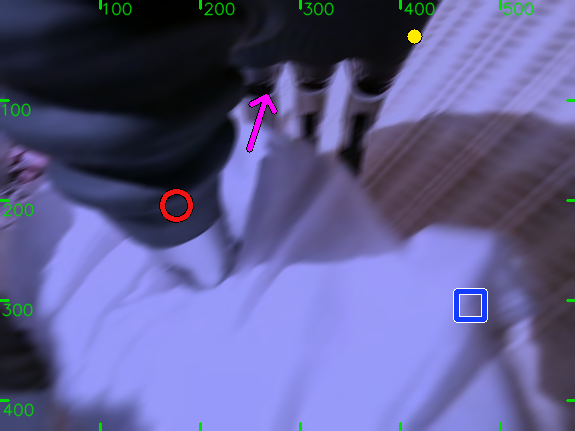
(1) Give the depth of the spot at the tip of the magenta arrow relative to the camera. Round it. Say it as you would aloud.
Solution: twelve centimetres
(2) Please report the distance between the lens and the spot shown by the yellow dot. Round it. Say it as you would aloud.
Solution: eight centimetres
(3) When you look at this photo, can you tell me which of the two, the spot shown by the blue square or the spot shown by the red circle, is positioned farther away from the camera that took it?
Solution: the spot shown by the blue square
